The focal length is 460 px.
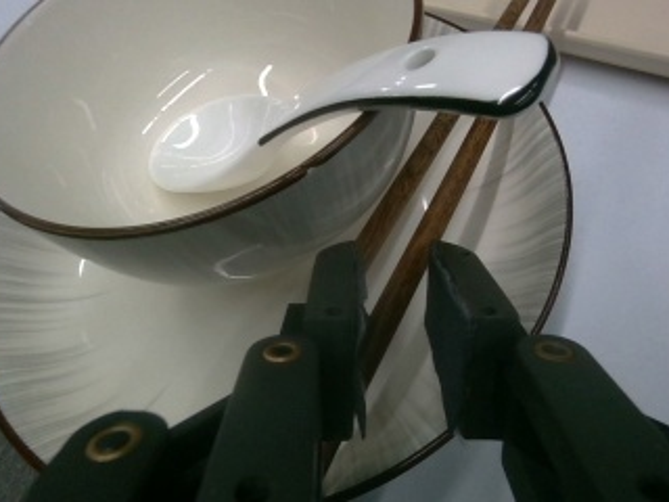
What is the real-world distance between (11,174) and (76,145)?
0.027 metres

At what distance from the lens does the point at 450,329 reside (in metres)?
0.082

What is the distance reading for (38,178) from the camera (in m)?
0.118

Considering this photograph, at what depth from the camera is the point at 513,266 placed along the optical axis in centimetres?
12.6

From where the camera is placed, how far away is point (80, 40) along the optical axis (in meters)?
0.139

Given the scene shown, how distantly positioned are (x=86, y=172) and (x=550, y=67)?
0.411ft

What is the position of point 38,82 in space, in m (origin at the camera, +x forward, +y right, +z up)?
(0.131, -0.084, 0.048)

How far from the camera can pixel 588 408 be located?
2.20 inches

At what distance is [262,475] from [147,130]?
13.1 centimetres

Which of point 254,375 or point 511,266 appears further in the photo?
point 511,266

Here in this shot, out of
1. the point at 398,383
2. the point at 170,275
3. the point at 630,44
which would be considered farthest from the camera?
the point at 630,44

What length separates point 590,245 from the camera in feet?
0.473

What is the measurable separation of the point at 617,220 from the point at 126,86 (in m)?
0.165

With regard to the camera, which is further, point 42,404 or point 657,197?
point 657,197

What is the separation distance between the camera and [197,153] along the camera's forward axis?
0.151 m

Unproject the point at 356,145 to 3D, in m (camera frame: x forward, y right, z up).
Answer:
(0.088, 0.004, 0.021)

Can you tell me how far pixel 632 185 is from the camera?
0.151 m
